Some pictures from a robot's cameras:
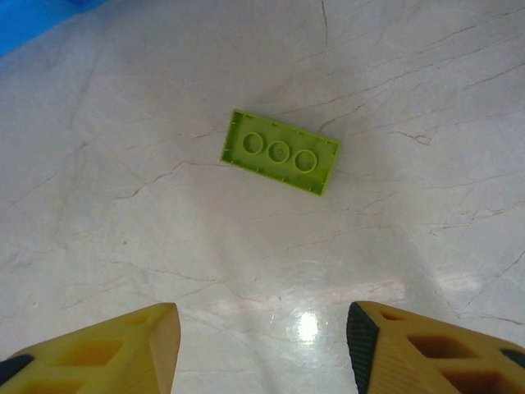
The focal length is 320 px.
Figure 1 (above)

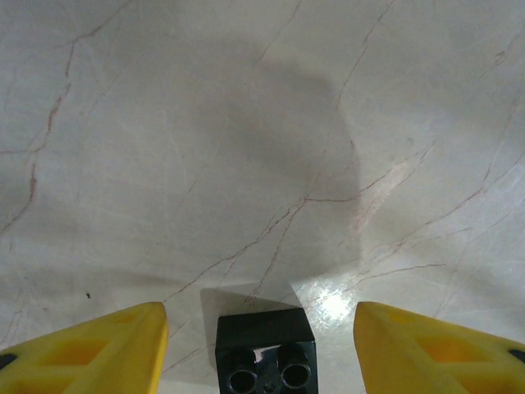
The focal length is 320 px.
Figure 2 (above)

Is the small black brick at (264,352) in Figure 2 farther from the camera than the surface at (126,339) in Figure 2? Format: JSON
{"estimate": true}
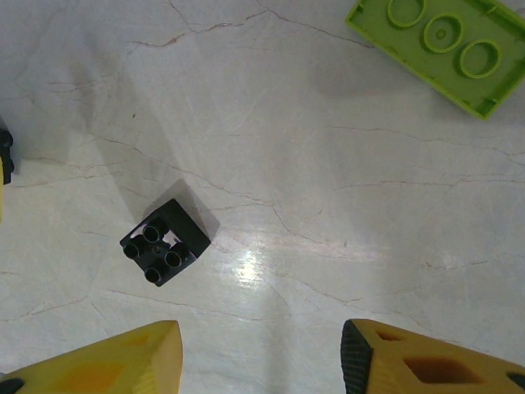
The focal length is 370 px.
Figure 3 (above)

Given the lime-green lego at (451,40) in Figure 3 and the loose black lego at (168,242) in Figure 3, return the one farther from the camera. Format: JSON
{"estimate": "loose black lego"}
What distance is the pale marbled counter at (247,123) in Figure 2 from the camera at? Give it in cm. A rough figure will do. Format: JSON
{"estimate_cm": 10}
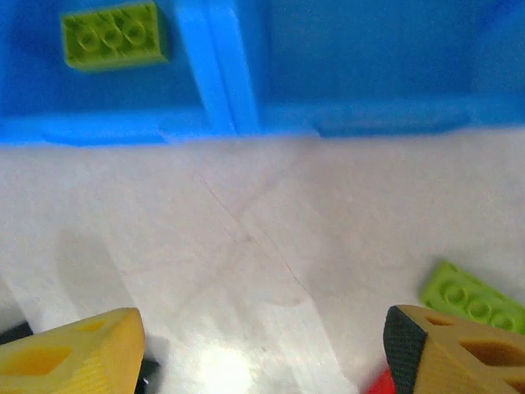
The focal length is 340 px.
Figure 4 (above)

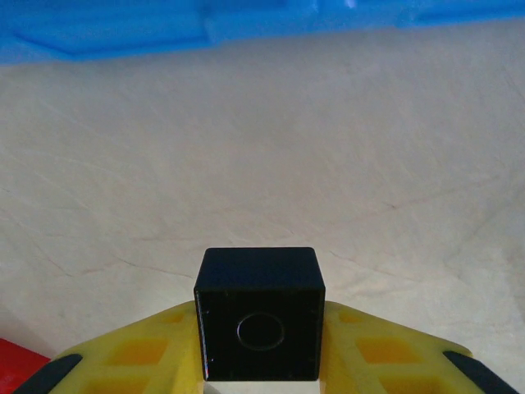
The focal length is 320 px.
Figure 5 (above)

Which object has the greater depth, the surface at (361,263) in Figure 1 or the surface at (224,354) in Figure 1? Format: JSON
{"estimate": "surface at (224,354) in Figure 1"}
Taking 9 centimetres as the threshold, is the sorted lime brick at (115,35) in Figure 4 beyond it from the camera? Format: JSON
{"estimate": true}
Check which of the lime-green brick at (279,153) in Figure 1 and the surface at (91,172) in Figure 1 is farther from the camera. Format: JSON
{"estimate": "surface at (91,172) in Figure 1"}
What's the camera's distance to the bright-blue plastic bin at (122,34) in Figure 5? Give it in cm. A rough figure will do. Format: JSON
{"estimate_cm": 13}
